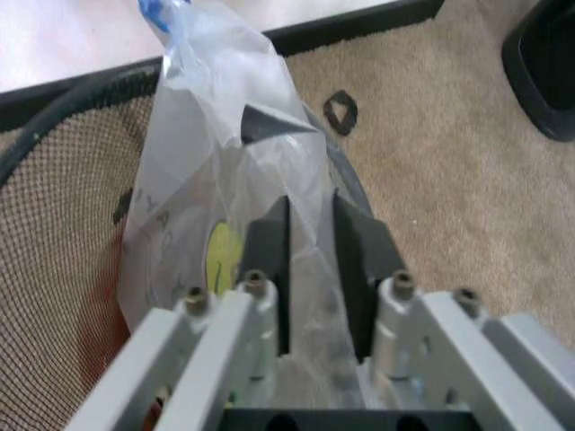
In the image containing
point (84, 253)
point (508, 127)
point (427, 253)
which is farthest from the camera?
point (508, 127)

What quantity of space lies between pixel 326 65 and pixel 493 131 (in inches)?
13.98

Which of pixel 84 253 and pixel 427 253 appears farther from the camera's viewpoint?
pixel 427 253

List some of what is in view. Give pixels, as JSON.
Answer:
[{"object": "mesh wall", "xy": [54, 224]}, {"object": "bag film", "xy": [236, 171]}]

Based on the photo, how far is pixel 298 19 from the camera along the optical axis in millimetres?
484

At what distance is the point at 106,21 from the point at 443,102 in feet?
1.913

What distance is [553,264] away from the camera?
1.700 feet

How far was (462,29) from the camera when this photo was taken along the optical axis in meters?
0.651

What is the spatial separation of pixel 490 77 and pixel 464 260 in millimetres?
340

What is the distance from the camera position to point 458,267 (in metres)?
0.489

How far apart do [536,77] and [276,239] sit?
2.398 feet

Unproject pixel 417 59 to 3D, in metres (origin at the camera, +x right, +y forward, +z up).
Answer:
(0.273, 0.599, 0.243)

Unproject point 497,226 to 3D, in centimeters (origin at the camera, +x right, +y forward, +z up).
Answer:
(38.3, 52.2, -1.3)

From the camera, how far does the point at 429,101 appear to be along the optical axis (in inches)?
22.76

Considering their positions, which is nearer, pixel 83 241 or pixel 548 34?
pixel 83 241

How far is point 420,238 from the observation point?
19.53 inches

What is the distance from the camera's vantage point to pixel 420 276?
0.477 meters

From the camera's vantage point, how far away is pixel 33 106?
390 mm
